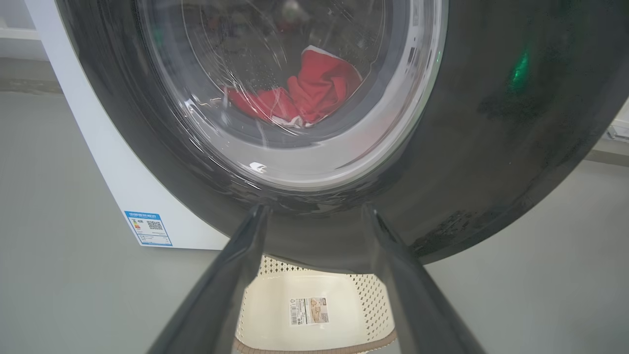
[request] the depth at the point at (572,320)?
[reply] Around 58.1cm.
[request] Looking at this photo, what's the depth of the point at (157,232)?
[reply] Around 47.2cm.
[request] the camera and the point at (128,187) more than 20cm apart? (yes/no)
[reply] Yes.
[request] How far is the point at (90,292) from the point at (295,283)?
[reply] Around 38.2cm.
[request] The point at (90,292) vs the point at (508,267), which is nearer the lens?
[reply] The point at (90,292).
